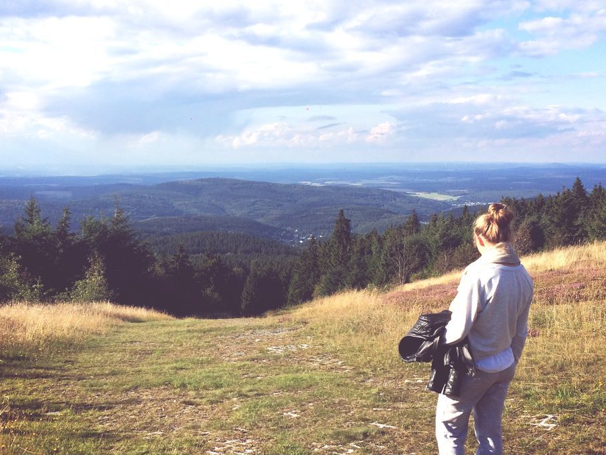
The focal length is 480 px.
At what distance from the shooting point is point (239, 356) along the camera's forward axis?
434 inches

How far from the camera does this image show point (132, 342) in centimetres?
1356

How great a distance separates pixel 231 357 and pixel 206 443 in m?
5.47

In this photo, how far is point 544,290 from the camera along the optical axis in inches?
506

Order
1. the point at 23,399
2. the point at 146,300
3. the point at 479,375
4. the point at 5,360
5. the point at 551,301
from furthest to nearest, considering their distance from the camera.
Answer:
the point at 146,300 > the point at 551,301 > the point at 5,360 > the point at 23,399 > the point at 479,375

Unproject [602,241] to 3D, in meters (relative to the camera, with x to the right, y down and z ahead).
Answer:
(12.43, 0.65, 21.04)

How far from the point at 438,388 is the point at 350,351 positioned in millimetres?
6892

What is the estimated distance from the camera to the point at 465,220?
8070cm

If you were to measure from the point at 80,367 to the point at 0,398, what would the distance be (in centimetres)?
303

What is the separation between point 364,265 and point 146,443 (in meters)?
69.0

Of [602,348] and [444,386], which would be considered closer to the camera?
[444,386]

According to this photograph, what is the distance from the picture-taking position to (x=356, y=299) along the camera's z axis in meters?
18.6

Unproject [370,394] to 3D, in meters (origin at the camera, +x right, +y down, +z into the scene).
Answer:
(1.05, 2.61, 7.40)

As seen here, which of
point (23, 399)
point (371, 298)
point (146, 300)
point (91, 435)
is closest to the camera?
point (91, 435)

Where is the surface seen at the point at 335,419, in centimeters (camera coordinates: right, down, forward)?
(43, 260, 635)

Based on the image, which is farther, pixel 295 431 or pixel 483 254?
pixel 295 431

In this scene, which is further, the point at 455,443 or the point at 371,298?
the point at 371,298

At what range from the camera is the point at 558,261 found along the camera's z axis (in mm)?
17630

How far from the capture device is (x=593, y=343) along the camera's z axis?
26.5ft

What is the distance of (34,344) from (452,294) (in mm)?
12751

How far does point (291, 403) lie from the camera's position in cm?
714

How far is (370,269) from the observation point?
236 feet

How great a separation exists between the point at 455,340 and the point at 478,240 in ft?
2.71
